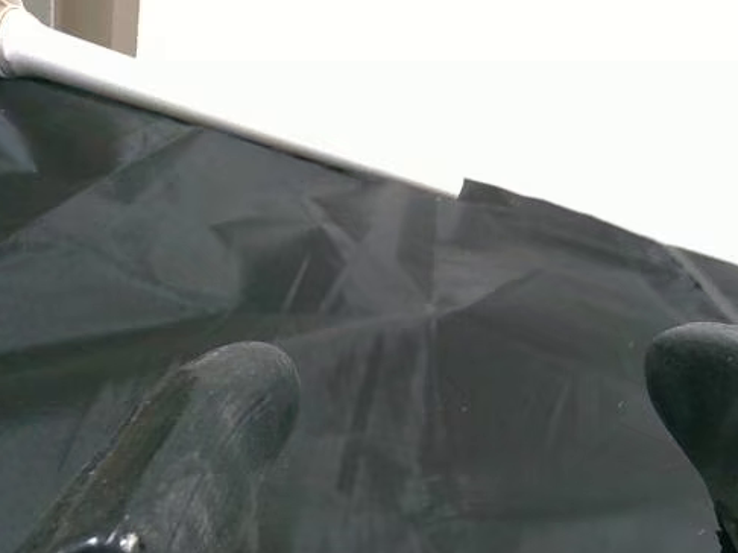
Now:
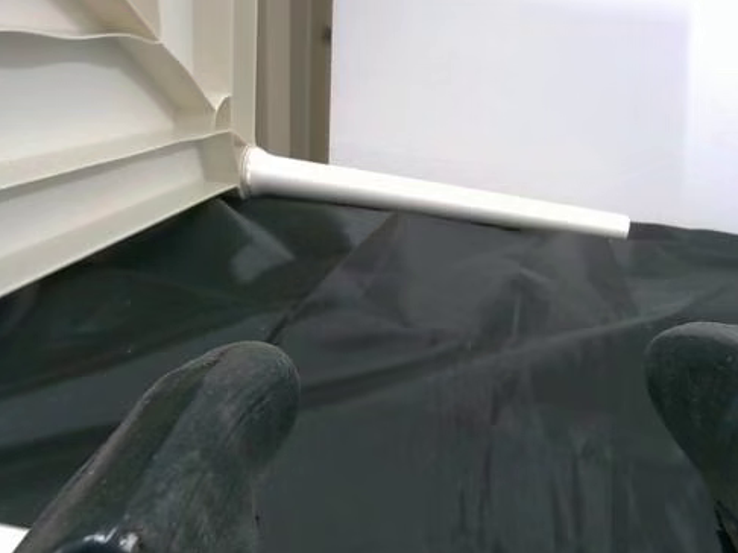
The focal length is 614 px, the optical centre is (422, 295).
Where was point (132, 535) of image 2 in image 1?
on the gripper
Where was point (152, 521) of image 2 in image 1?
on the gripper
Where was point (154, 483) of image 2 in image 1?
on the gripper
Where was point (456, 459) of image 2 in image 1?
hidden
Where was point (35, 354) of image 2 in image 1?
out of view
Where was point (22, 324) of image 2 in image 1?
out of view
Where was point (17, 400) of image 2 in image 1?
out of view
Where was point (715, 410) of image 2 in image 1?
on the gripper
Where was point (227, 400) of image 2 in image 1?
on the gripper
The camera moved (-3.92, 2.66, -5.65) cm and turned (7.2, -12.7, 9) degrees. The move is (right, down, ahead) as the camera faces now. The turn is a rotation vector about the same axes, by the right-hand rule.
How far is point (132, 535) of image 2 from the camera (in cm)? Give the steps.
Same point in image 1: it moves with the camera, so can't triangulate
Depth ~ 5.8 cm
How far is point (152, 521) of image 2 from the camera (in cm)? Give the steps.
Same point in image 1: it moves with the camera, so can't triangulate
Depth ~ 6.0 cm
